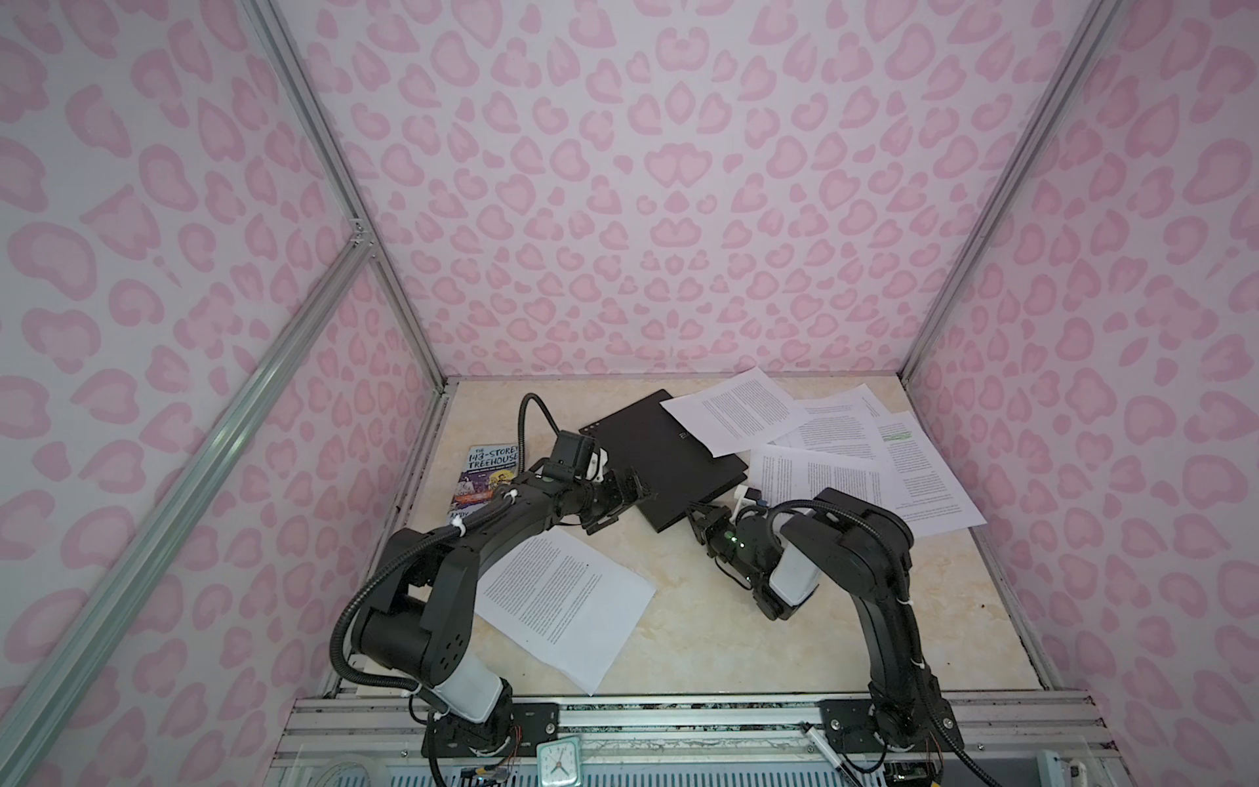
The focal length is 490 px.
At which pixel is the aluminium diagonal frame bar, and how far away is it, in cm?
(195, 464), 59.5 cm
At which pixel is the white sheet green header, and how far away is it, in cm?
(926, 484), 103.0 cm
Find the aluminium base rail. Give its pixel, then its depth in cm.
(348, 736), 76.3 cm
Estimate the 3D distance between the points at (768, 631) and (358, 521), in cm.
79.3
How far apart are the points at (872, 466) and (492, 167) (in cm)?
96.4
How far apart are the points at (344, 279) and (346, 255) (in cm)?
7.0
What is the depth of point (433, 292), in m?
1.079
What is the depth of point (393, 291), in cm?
103.6
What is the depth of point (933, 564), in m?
0.922
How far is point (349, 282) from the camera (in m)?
0.867
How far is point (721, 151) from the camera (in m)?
0.880
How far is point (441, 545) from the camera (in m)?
0.492
